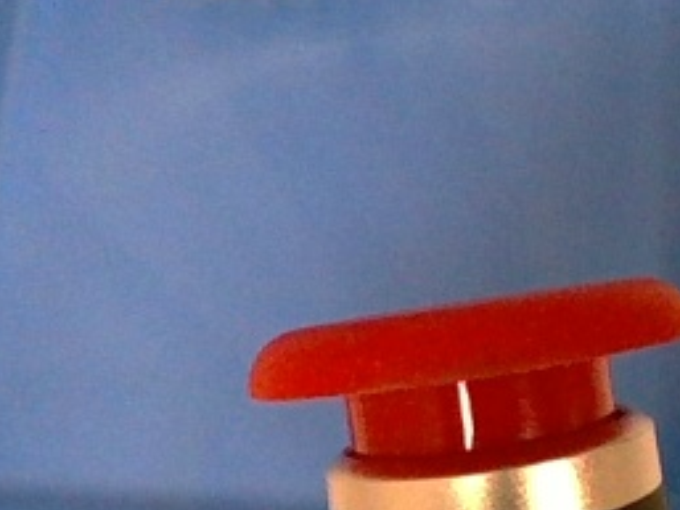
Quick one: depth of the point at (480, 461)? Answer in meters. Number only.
0.079

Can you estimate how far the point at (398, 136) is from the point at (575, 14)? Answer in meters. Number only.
0.061

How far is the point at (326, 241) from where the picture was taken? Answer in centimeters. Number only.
29.2

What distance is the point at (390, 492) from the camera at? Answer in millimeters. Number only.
81

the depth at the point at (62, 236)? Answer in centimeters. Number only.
30.7

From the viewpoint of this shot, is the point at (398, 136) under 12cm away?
No.

